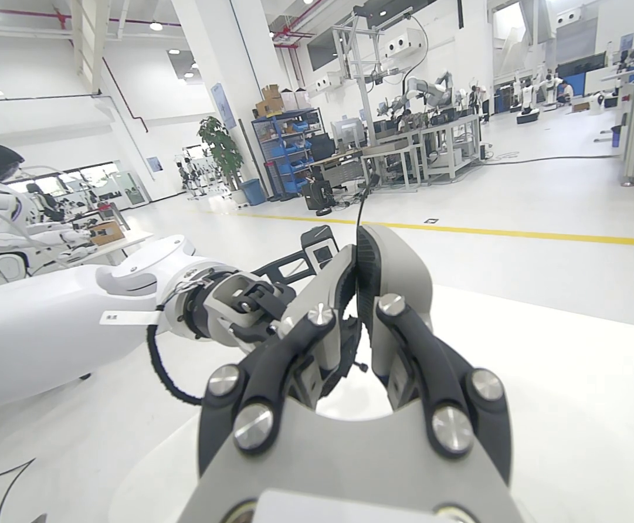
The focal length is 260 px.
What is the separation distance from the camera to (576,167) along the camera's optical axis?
256.0cm

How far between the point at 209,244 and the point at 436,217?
3.144 metres

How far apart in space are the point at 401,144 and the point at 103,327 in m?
4.091

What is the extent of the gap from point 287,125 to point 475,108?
3227 millimetres

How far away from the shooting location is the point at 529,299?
130.5 centimetres

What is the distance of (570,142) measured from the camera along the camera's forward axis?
3359mm

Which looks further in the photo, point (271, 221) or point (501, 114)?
point (501, 114)

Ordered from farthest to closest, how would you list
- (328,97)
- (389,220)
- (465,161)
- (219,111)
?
(328,97), (219,111), (465,161), (389,220)

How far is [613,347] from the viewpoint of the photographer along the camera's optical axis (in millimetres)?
327

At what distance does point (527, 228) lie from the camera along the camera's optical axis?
186.1cm

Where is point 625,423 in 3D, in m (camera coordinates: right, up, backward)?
(0.348, -0.183, -0.259)

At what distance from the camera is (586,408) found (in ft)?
0.933

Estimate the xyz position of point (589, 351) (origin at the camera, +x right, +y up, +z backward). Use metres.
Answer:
(0.398, -0.132, -0.336)

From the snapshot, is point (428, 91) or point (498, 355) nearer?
point (498, 355)

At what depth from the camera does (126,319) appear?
10.66 inches

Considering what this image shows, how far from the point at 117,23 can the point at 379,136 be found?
237.43 inches

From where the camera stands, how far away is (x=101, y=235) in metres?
2.361

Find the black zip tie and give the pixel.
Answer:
(360, 214)
